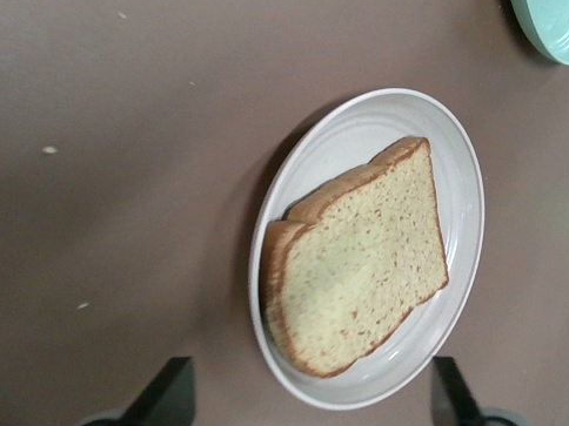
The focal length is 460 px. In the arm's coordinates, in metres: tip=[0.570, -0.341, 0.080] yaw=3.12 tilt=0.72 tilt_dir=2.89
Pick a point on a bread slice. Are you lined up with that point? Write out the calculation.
Bread slice: pixel (355, 255)
Where the gripper would land, going straight down: (206, 292)
Gap right in the picture ≈ 0.080 m
Gap up in the picture ≈ 0.006 m
Picture right, in the arm's axes = (cos(yaw), sin(yaw)) = (cos(3.12), sin(3.12)) = (-1.000, 0.022)
Picture up, in the arm's axes = (-sin(yaw), cos(yaw)) = (-0.022, -1.000)
Move = gap right * picture right + gap up * picture up = 0.080 * (-1.000, 0.022) + 0.006 * (-0.022, -1.000) = (-0.080, -0.004) m
Target = tip + move = (0.570, -0.341) + (-0.080, -0.004) = (0.490, -0.345) m
Length of the move = sqrt((-0.080)^2 + (-0.004)^2) = 0.080 m
Lined up (within 0.02 m)? 0.080 >= 0.02, so no
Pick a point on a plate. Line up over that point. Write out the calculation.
Plate: pixel (366, 123)
Where the gripper would land, going straight down: (206, 292)
Gap right in the picture ≈ 0.103 m
Gap up in the picture ≈ 0.078 m
Picture right, in the arm's axes = (cos(yaw), sin(yaw)) = (cos(3.12), sin(3.12)) = (-1.000, 0.022)
Picture up, in the arm's axes = (-sin(yaw), cos(yaw)) = (-0.022, -1.000)
Move = gap right * picture right + gap up * picture up = 0.103 * (-1.000, 0.022) + 0.078 * (-0.022, -1.000) = (-0.105, -0.076) m
Target = tip + move = (0.570, -0.341) + (-0.105, -0.076) = (0.465, -0.417) m
Length of the move = sqrt((-0.105)^2 + (-0.076)^2) = 0.130 m
Already lined up (within 0.02 m)? 0.130 >= 0.02, so no
